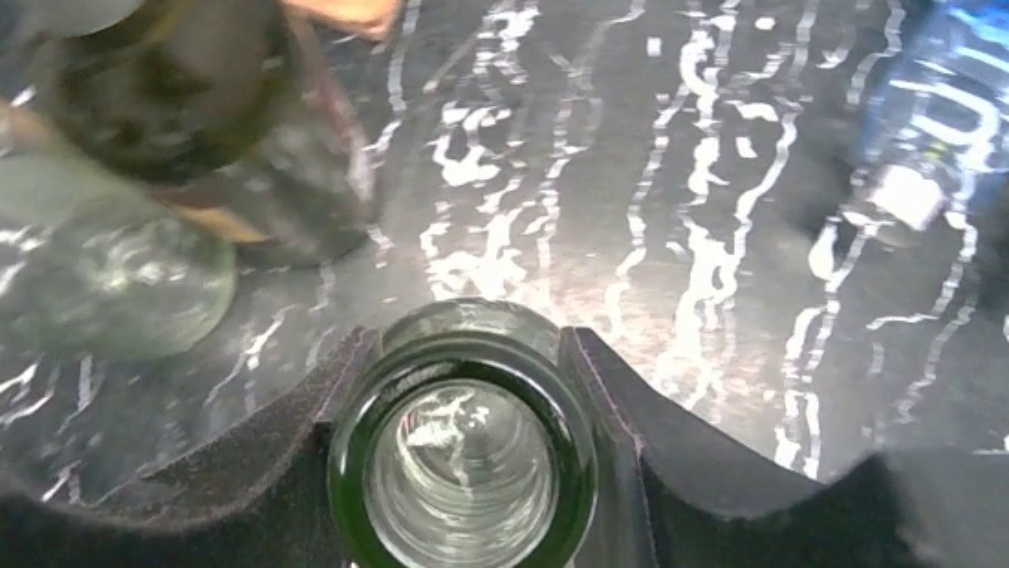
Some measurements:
Input: In the OpenGL convention, where the camera looks down the negative z axis, which object has a z value nearer to zero, the wine bottle @ (187, 87) or the silver cap @ (894, 206)?
Output: the wine bottle
Input: Held up as a printed transparency and seen from its printed side, which side of the silver cap @ (894, 206) would the wine bottle @ (187, 87) be on, left or right?
Output: left
Input: After releasing the wine bottle @ (187, 87), which way in the camera image should the wrist move to get to the silver cap @ (894, 206), left or right?
Output: right
